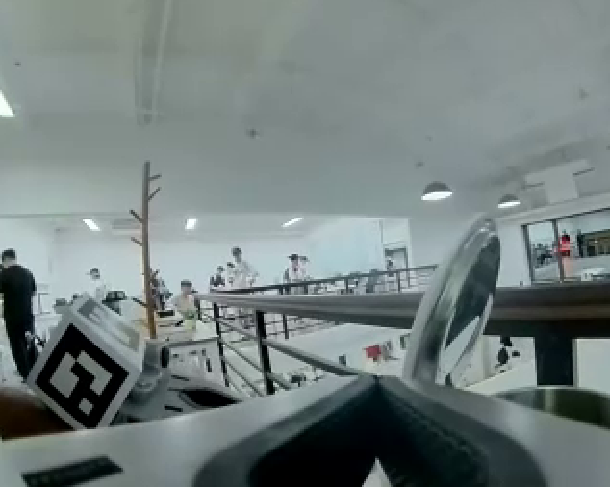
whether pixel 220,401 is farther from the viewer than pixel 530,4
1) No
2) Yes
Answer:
1
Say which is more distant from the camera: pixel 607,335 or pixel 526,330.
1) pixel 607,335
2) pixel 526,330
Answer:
2
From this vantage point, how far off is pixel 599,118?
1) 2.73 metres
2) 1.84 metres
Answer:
1
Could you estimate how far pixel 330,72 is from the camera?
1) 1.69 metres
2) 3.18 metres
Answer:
2
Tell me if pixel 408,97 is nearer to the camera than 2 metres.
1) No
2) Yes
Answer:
1
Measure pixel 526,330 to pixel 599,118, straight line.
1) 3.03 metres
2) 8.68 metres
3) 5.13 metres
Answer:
3
